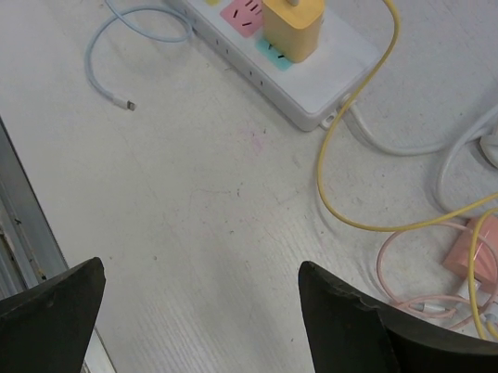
If the camera-carrying gripper advances 3cm, do the fingertips travel past the point even with the pink charger seen at 496,231? Answer in JSON.
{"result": false}

Moving the pink charger seen at 496,231 toward the power strip seen at 309,88: is that a move to the left or to the right in this view? Answer in JSON.
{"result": "left"}

Looking at this photo, which direction (right or left) should the gripper shift to avoid the yellow plug seen at 292,20? Answer in JSON.
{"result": "left"}

